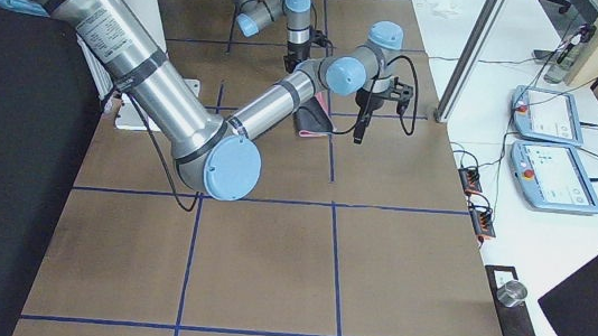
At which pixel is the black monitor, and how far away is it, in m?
(580, 309), 0.882 m
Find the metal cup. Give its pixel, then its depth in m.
(508, 295), 1.079 m
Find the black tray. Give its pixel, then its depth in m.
(515, 322), 1.069 m
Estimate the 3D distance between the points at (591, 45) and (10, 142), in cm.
203.9
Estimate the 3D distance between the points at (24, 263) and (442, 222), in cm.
123.2
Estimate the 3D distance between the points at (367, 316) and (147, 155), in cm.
83.9
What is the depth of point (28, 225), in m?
1.226
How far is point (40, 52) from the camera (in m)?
1.183
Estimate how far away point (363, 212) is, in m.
1.224
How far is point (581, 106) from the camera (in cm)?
163.6
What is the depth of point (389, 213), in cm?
122.2
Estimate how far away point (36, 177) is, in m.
1.237
